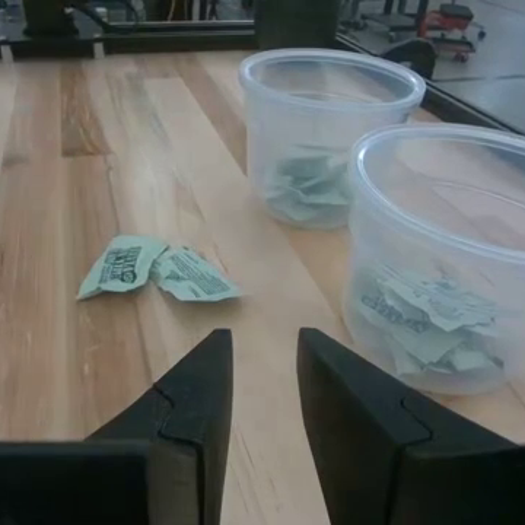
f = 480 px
Distance of the small crinkly green-and-white packet at [120, 271] from the lens in cm? Answer in JSON.

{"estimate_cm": 26.0}

Is the target, the small crinkly green-and-white packet at [120, 271], left or right of where the fingers are? Answer in JSON.

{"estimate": "left"}

